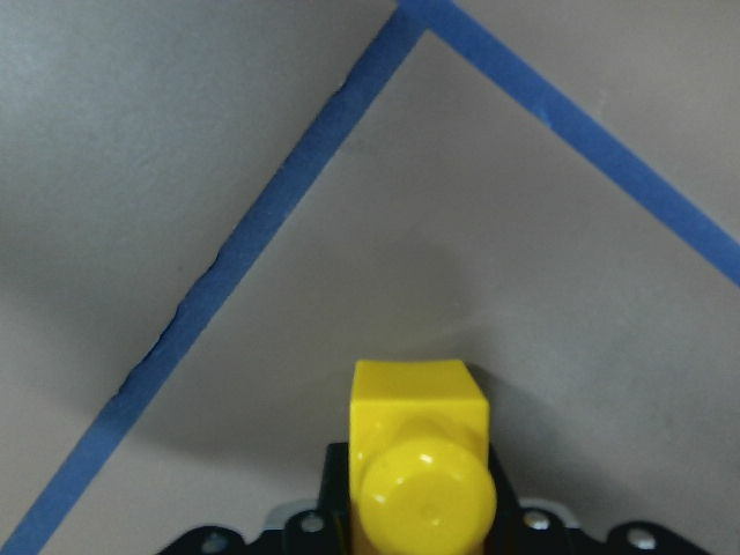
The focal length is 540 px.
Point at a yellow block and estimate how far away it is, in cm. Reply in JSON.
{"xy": [422, 494], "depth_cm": 10.6}
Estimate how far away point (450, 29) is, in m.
0.148
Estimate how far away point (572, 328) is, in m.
0.159
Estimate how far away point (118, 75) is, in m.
0.145
